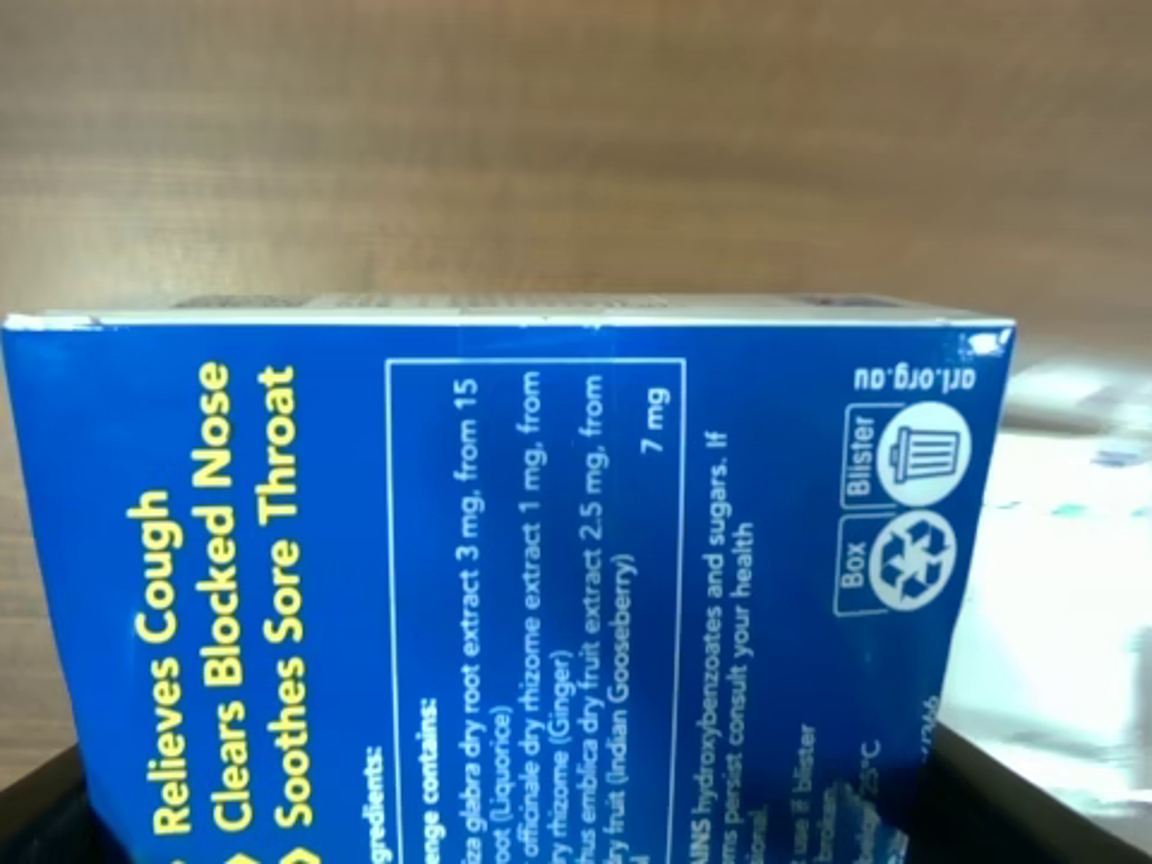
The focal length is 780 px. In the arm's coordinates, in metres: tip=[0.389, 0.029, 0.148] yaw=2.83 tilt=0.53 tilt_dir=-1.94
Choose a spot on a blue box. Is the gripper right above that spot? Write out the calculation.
Blue box: pixel (502, 565)
Spot straight below the gripper: (527, 709)
Offset right in the picture ≈ -0.003 m
Offset up in the picture ≈ 0.020 m
Picture right, in the arm's axes = (cos(yaw), sin(yaw)) = (cos(2.83), sin(2.83)) = (-0.952, 0.307)
Picture up, in the arm's axes = (-sin(yaw), cos(yaw)) = (-0.307, -0.952)
Move = offset right × picture right + offset up × picture up = -0.003 × (-0.952, 0.307) + 0.020 × (-0.307, -0.952) = (-0.003, -0.020) m
Target = tip + move = (0.389, 0.029) + (-0.003, -0.020) = (0.386, 0.009) m
Length of the move = √((-0.003)² + (-0.020)²) = 0.02022 m
Lined up (within 0.02 m)? 0.02022 ≥ 0.02, so no
